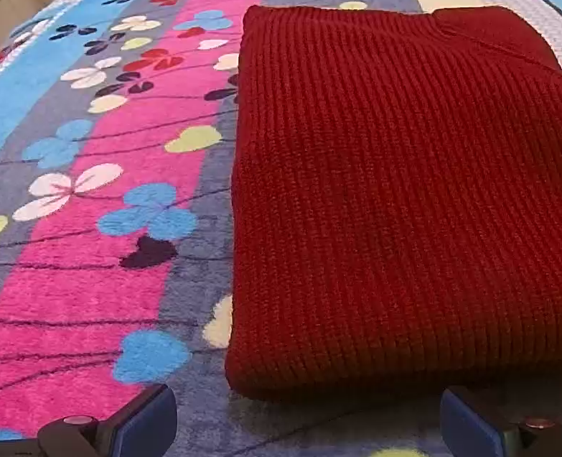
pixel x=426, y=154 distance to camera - 24.1 centimeters
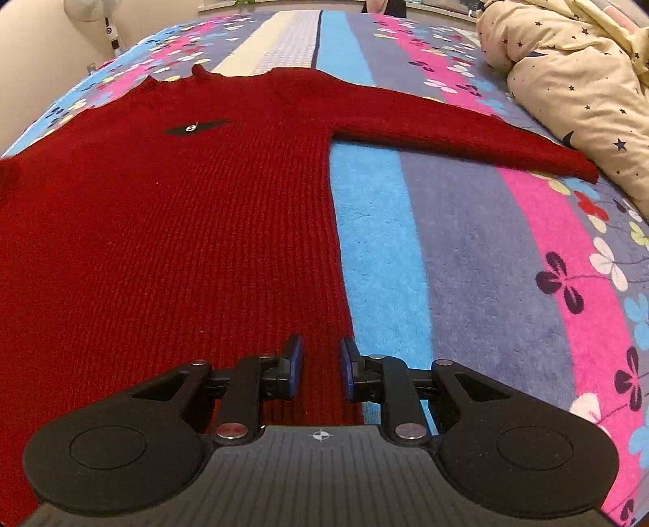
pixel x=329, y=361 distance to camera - 14.5 centimeters
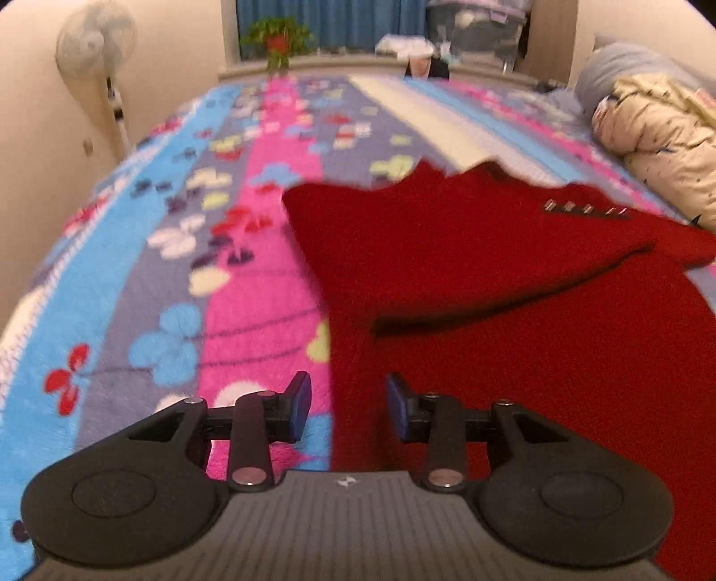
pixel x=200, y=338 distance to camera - 22.9 centimeters
